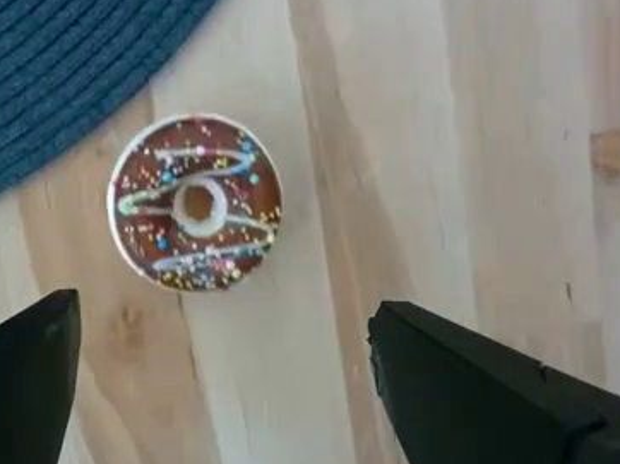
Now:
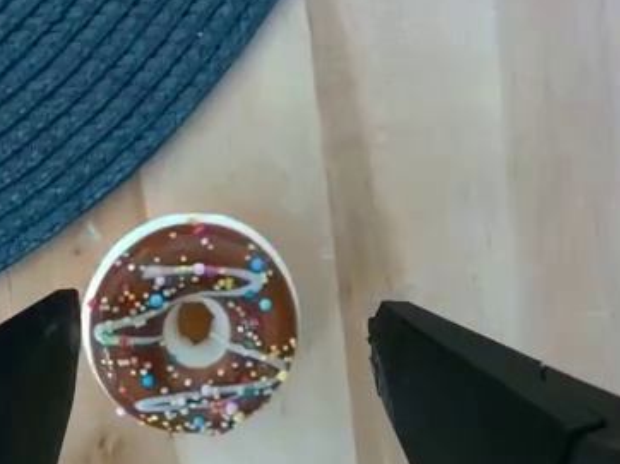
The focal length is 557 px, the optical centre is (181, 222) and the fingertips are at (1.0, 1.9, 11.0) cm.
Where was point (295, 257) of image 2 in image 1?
[278, 153]
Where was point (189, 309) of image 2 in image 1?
[193, 192]
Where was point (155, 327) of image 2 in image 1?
[166, 200]
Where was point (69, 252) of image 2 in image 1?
[93, 155]
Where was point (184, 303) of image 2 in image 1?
[190, 186]
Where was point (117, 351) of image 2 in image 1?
[137, 219]
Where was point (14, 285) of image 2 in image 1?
[50, 183]
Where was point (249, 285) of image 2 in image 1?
[240, 163]
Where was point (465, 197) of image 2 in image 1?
[415, 101]
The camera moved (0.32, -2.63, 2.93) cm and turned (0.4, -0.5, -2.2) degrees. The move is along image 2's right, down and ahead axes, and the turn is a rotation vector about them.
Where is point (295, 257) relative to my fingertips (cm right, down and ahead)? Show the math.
In image 1: (278, 153)
Lens distortion: small
With the camera's turn undone = (278, 153) rotated by (-0.4, 0.5, 2.2) degrees = (285, 161)
Shift in y = 161 - 257 = -96 px
Pixels from centre = 161 - 222 = -61 px
Depth = (focal length * move down - pixels from centre * move ahead) / shift = (557 * (-2.63) - (-61) * 2.93) / (-96) = (-1464.91 - (-178.73)) / (-96) = -1286.18 / (-96) = 13.4 cm
Right of the camera = (x - centre x) * depth / focal length = (295 - 181) * 13.4 / 557 = 2.7 cm
Down from the camera = (y - centre y) * depth / focal length = (257 - 222) * 13.4 / 557 = 0.8 cm
From the fingertips = (right, down, depth) - fingertips = (2.7, 0.8, 13.4) - (1.0, 1.9, 11.0) = (1.7, -1.1, 2.4) cm
Is that point where the fingertips would close? no
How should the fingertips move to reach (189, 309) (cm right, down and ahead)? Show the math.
In image 1: (193, 192)
Lens distortion: small
With the camera's turn undone = (193, 192) rotated by (-0.4, 0.5, 2.2) degrees = (199, 196)
Shift in y = 196 - 309 = -113 px
Pixels from centre = 196 - 222 = -26 px
Depth = (focal length * move down - pixels from centre * move ahead) / shift = (557 * (-2.63) - (-26) * 2.93) / (-113) = (-1464.91 - (-76.18)) / (-113) = -1388.73 / (-113) = 12.3 cm
Right of the camera = (x - centre x) * depth / focal length = (189 - 181) * 12.3 / 557 = 0.2 cm
Down from the camera = (y - centre y) * depth / focal length = (309 - 222) * 12.3 / 557 = 1.9 cm
From the fingertips = (right, down, depth) - fingertips = (0.2, 1.9, 12.3) - (1.0, 1.9, 11.0) = (-0.8, 0.0, 1.3) cm
Is that point where the fingertips would close? maybe
